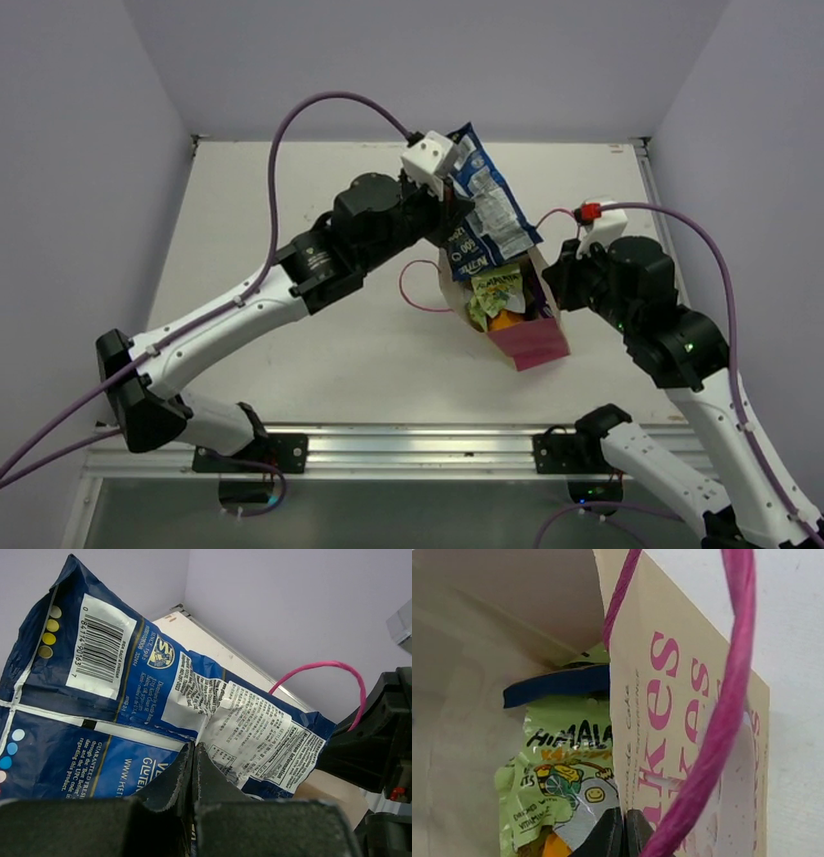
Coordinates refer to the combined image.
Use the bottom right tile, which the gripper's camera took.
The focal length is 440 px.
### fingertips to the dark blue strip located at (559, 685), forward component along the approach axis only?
12.2 centimetres

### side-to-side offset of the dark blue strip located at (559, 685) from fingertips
4.0 centimetres left

